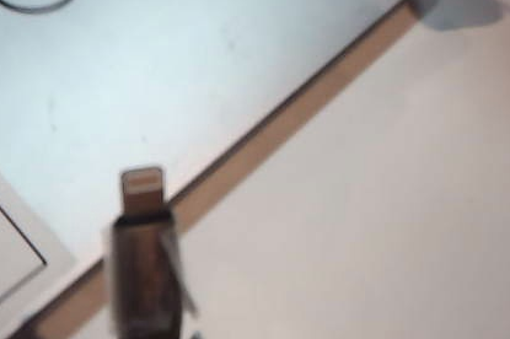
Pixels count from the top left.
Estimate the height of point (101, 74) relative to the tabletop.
Its height is 1.9 centimeters.
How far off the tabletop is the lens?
The camera is at 21.0 centimeters.
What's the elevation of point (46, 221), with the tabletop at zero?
It's 1.9 centimeters up.
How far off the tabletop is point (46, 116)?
Its height is 1.9 centimeters.
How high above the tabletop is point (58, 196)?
Its height is 1.9 centimeters.
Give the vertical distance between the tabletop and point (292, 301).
It's 0.0 centimeters up.
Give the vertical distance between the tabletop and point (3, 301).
It's 1.9 centimeters up.
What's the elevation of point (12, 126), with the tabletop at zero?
It's 1.9 centimeters up.
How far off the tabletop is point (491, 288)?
Its height is 0.0 centimeters.
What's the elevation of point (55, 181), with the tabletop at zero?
It's 1.9 centimeters up.
